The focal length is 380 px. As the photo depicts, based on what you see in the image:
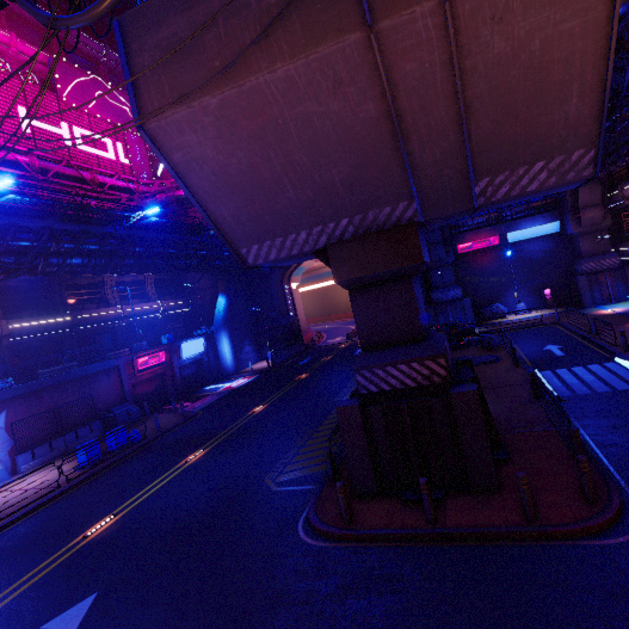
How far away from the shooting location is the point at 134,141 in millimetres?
40628

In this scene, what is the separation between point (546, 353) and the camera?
21.7 meters

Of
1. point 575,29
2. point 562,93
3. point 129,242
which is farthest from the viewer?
point 129,242

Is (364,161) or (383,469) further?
(383,469)

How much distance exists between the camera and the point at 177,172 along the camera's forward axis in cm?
996

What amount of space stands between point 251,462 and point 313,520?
621 cm

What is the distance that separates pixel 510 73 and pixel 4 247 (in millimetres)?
21099

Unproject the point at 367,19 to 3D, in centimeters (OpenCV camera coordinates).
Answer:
(102, -571, 695)

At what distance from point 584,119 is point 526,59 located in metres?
2.05

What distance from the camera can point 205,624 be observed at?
8574mm

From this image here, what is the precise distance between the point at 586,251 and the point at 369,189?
30712mm

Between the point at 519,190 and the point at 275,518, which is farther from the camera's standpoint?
the point at 275,518

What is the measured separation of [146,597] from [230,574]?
2.06 m

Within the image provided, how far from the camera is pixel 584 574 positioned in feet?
23.9

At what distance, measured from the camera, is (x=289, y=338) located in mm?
43178

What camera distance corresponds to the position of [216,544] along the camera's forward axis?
11.3 m

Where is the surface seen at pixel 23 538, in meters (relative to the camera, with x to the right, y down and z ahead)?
(-10.31, 7.91, 14.77)

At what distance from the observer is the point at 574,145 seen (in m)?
8.31

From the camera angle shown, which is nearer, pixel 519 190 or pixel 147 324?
pixel 519 190

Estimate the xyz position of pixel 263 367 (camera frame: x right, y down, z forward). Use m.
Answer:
(-5.16, 5.23, 39.99)

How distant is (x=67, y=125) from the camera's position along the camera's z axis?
3362 centimetres

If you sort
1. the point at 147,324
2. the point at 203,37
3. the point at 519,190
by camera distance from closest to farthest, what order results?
the point at 203,37
the point at 519,190
the point at 147,324

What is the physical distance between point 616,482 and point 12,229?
23.9 meters
